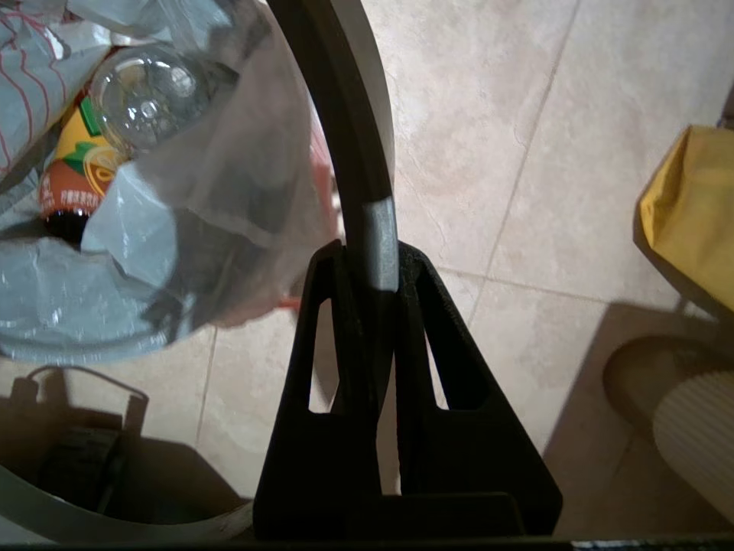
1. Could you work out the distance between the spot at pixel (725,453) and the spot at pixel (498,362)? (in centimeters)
24.5 cm
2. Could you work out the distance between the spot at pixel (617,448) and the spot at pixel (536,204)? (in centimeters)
39.8 cm
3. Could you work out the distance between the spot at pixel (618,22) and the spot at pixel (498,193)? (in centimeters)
21.1 cm
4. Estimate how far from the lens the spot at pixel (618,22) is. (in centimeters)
54.1 cm
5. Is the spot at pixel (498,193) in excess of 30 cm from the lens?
Yes
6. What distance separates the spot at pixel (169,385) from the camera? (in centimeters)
58.6 cm
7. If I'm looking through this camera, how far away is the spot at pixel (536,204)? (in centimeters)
59.6 cm
